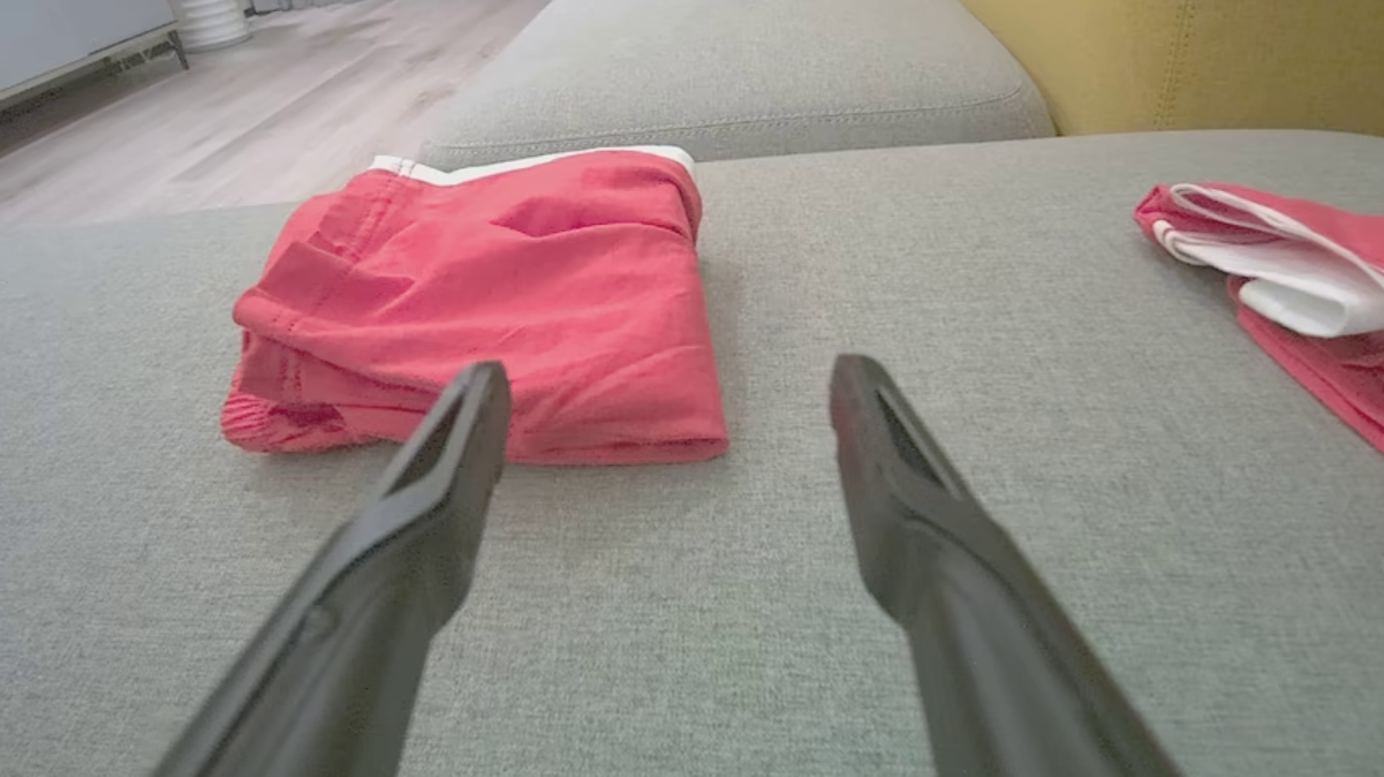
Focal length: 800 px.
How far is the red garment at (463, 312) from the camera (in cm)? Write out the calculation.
True size ≈ 14.0 cm
Endpoints: (239, 322), (703, 303)
Size in pixels = sqrt((703 - 239)^2 + (322 - 303)^2) = 464 px
Depth = focal length * true size / size in pixels = 800 * 14.0 / 464 = 24.1 cm
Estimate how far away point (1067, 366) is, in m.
0.257
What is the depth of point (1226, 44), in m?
0.523
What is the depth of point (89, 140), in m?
2.265
